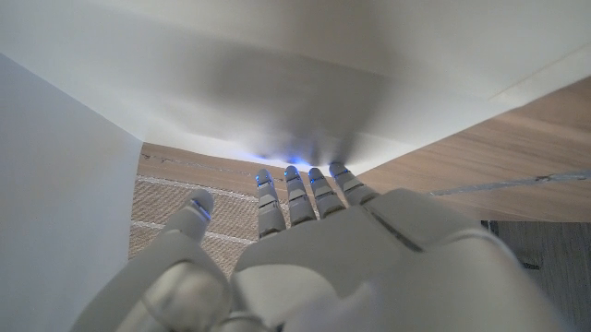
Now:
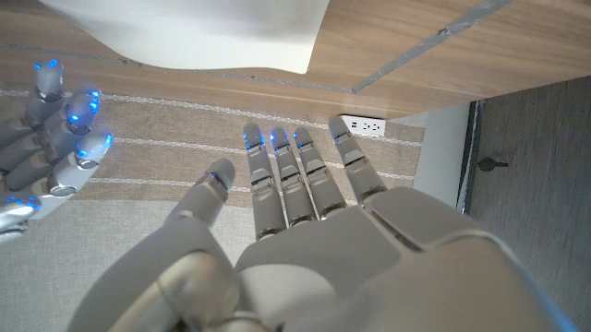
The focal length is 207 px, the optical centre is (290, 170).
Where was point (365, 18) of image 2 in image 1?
[447, 159]
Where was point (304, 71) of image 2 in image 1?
hidden
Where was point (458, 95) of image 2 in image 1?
[508, 215]
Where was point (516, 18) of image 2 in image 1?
out of view
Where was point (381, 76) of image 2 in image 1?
[432, 195]
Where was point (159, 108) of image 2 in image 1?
[170, 189]
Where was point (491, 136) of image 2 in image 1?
[510, 232]
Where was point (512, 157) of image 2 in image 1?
[542, 260]
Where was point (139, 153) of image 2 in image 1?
[137, 237]
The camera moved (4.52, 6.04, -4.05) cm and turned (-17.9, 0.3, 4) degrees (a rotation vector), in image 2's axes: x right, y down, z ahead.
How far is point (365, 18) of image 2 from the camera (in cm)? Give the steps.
In image 1: (447, 159)
Lens distortion: small, but non-square pixels can throw off triangulation
Depth by eye: about 17.9 cm
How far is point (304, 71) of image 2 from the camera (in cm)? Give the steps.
In image 1: hidden, so can't triangulate
Depth by eye: about 30.2 cm
